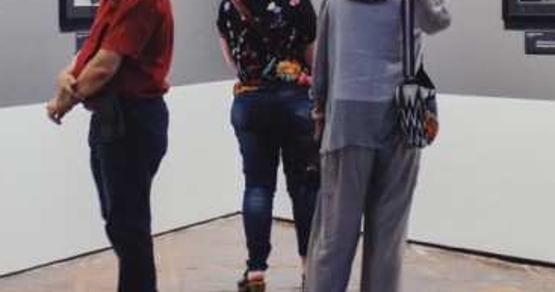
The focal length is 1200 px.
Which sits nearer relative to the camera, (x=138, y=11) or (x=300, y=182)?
(x=138, y=11)

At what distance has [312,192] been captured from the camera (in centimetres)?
618

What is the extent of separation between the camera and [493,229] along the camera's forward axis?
779 centimetres

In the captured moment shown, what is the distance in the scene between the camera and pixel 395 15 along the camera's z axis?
5.00 metres

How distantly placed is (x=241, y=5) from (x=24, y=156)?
2030mm

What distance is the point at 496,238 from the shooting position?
777 cm

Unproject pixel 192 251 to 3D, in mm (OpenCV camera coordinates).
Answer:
(-551, 688, 7792)

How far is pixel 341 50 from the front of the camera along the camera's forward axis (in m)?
5.04

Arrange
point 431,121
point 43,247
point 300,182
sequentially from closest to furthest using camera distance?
point 431,121 < point 300,182 < point 43,247

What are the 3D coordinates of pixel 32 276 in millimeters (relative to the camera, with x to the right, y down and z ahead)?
(-1458, 774, 7101)

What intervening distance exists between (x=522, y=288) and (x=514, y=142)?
1.10m

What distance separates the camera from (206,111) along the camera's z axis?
28.4ft

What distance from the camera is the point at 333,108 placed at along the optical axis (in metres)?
5.11

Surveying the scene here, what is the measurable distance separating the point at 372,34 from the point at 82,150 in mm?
3126

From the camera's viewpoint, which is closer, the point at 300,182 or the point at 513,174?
the point at 300,182

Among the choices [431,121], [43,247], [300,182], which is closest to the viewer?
[431,121]

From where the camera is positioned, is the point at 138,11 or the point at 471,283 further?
the point at 471,283

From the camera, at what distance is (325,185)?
5.26 m

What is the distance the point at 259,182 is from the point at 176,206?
2329mm

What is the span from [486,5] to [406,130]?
9.61 ft

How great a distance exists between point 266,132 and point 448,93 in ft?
7.24

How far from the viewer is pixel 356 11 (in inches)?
197

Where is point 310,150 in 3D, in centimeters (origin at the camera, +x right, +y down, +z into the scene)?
(17, 2, 604)
